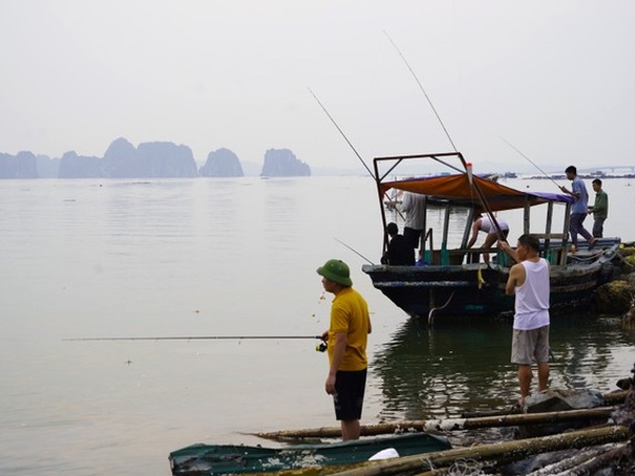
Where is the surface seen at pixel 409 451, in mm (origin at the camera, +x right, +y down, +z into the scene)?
(740, 1711, 7216)

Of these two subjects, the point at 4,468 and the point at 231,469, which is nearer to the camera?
the point at 231,469

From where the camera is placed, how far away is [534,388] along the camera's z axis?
36.6 feet

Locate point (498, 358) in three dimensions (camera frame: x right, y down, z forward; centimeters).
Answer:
(282, 188, 1406)

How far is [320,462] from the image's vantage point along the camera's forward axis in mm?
7144

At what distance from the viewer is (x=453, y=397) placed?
1152 cm

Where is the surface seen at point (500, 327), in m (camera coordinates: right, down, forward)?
(3.35, 1.65, 16.50)

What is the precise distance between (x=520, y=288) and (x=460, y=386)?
3.74 m

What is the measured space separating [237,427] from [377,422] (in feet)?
5.53

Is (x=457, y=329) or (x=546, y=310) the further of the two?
(x=457, y=329)

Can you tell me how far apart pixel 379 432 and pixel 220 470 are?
1585 millimetres

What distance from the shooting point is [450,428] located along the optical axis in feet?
25.7

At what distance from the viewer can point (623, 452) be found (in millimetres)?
5765

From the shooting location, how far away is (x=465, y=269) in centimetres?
1545

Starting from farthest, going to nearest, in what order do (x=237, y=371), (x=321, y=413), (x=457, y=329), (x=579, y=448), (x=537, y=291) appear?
1. (x=457, y=329)
2. (x=237, y=371)
3. (x=321, y=413)
4. (x=537, y=291)
5. (x=579, y=448)

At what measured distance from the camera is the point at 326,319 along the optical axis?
1981cm

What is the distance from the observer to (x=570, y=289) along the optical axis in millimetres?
16996

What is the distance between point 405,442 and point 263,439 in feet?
9.57

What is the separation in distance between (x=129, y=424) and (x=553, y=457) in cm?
614

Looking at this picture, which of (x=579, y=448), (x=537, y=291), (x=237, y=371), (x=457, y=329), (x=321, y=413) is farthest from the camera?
(x=457, y=329)

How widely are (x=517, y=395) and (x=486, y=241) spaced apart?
17.9 feet

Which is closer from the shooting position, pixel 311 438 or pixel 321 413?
pixel 311 438

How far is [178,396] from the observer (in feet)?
41.0
